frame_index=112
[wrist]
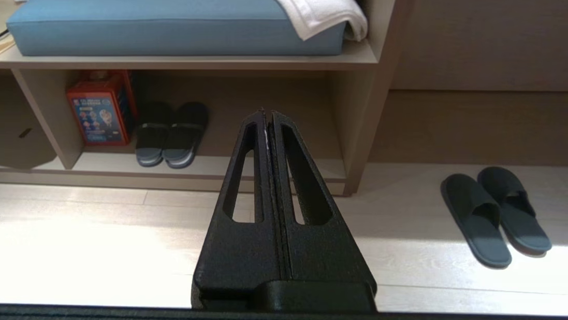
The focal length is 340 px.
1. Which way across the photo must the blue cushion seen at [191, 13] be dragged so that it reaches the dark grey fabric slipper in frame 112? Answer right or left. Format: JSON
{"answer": "right"}
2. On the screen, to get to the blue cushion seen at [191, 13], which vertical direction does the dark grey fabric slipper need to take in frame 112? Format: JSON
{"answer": "up"}
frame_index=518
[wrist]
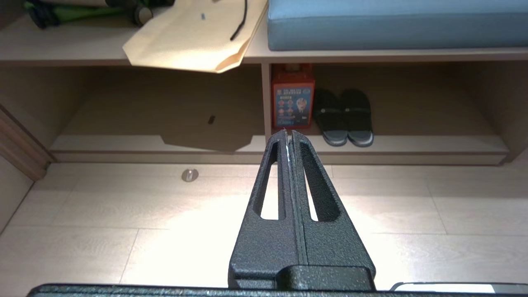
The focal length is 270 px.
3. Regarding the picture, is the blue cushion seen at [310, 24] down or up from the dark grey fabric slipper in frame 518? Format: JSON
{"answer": "up"}
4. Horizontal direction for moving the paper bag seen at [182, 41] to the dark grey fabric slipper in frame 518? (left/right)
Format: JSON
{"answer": "right"}
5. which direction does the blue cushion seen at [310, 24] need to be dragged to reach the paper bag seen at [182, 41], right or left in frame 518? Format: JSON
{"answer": "left"}
